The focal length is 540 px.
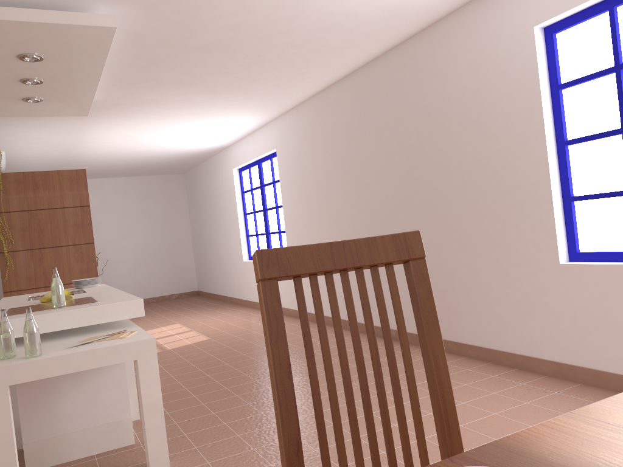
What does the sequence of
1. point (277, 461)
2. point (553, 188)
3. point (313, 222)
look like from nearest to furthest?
point (277, 461) < point (553, 188) < point (313, 222)

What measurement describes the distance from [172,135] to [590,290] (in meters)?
5.42

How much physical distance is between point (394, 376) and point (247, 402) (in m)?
2.75

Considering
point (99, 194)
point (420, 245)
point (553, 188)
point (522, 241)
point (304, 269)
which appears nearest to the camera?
point (304, 269)

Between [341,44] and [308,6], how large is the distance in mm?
817

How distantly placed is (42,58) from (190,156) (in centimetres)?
548

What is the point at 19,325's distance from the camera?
2.80 m

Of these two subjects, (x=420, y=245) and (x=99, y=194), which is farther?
(x=99, y=194)

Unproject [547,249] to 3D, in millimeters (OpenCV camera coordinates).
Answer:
(1452, 99, 3314)

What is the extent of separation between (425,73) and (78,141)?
4.57 meters

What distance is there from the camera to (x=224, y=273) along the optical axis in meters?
9.26

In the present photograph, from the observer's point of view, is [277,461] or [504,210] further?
[504,210]

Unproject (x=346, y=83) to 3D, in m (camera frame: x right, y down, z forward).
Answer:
(0.33, -1.44, 5.16)

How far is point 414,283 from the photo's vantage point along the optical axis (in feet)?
3.40

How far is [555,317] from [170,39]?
3121 millimetres

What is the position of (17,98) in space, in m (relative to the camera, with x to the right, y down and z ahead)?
(-2.29, -1.06, 4.21)

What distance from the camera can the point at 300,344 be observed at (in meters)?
5.16

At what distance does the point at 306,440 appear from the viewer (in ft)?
9.16

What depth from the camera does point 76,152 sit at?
24.5 ft

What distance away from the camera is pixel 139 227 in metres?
10.6

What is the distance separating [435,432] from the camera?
2.72 m

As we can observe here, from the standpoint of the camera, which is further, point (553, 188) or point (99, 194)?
point (99, 194)

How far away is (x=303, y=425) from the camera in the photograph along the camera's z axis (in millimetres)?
3017
